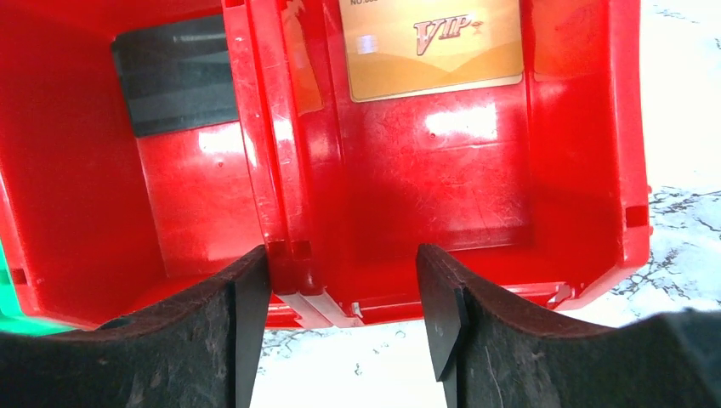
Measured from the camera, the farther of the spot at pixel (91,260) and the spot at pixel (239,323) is the spot at pixel (91,260).
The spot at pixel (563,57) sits 5.9 inches from the camera.
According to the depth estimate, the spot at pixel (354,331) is 8.8 inches from the camera.
